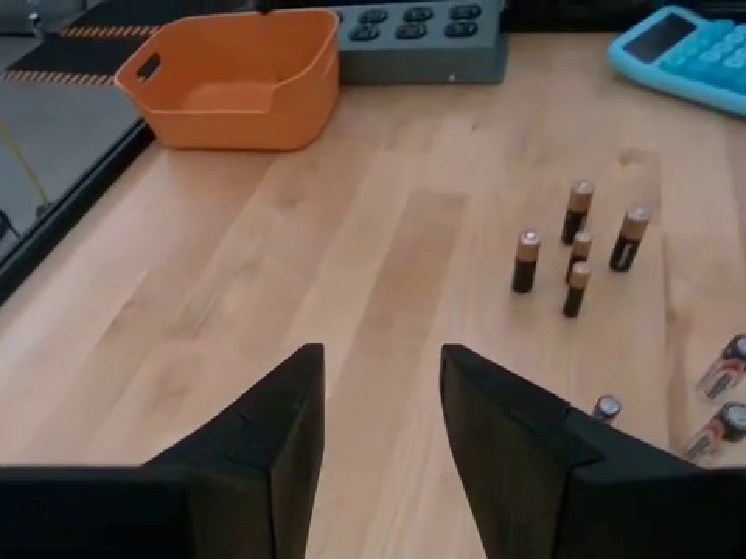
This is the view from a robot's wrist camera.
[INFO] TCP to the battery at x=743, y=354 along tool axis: 12 centimeters.
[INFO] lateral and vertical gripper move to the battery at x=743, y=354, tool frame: 18 centimeters to the right; 6 centimeters down.
